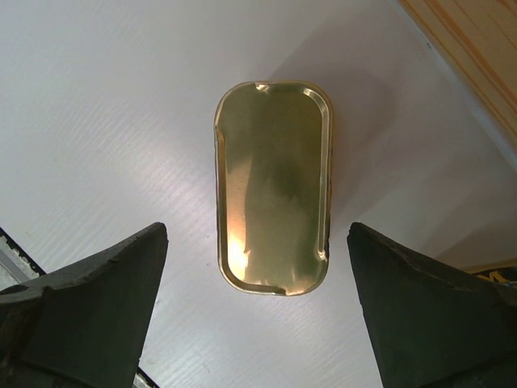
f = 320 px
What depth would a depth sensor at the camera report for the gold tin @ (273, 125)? 131 mm
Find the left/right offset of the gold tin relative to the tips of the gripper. right by 7 mm
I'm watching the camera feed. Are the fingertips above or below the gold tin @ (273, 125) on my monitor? below
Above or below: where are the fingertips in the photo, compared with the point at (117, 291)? above
